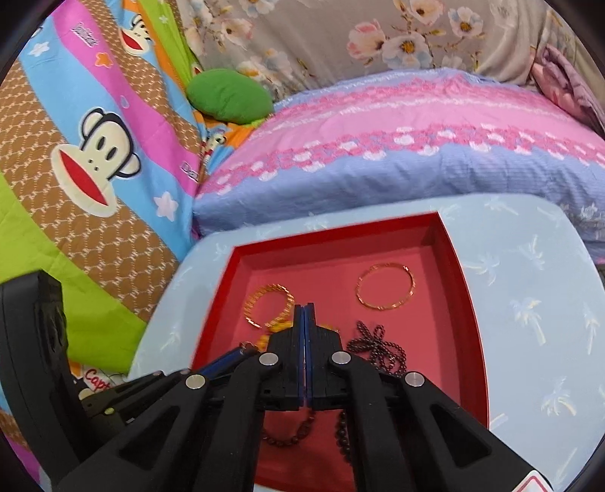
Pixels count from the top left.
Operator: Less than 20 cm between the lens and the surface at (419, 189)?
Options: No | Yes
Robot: No
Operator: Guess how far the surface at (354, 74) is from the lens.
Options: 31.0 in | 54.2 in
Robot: 31.0 in
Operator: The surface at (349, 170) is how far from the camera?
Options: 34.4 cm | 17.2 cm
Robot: 34.4 cm
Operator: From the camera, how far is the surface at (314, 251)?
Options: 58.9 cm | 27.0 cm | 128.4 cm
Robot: 27.0 cm
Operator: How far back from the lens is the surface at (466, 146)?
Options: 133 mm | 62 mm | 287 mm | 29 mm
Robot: 287 mm
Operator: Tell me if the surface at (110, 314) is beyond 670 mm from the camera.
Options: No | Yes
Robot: No
